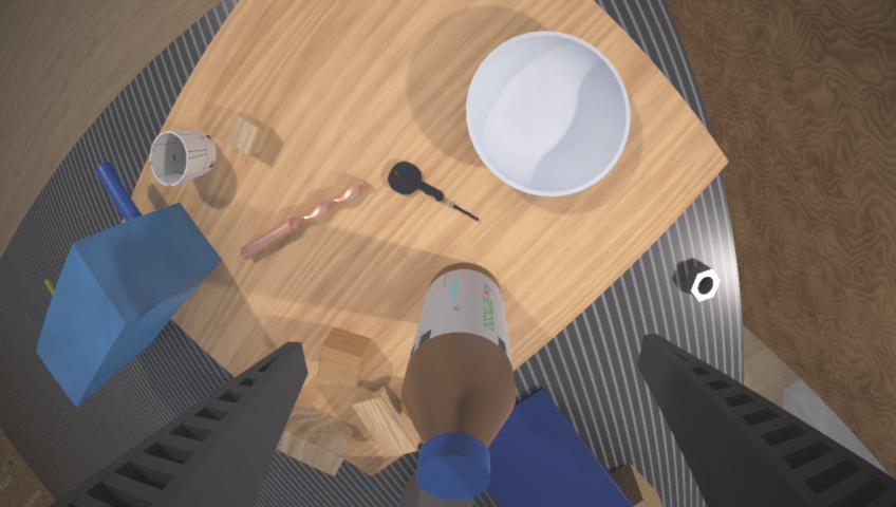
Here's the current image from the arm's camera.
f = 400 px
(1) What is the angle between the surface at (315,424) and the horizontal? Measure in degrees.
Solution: About 90 deg.
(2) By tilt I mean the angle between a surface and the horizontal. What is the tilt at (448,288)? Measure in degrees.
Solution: About 90 deg.
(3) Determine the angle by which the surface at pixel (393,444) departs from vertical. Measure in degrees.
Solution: About 90 deg.
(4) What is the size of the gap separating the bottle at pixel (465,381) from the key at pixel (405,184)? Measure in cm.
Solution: About 5 centimetres.
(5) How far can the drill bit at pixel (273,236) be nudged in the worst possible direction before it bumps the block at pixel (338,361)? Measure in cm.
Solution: About 9 centimetres.
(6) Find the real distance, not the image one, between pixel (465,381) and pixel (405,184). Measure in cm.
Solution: About 16 centimetres.
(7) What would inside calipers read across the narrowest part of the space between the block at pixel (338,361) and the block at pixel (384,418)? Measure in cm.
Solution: About 2 centimetres.
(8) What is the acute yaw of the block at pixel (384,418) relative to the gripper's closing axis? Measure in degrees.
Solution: About 68 deg.
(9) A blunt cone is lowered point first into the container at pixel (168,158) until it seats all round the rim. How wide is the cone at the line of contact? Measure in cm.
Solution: About 4 centimetres.
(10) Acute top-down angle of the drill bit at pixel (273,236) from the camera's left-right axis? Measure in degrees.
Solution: About 26 deg.
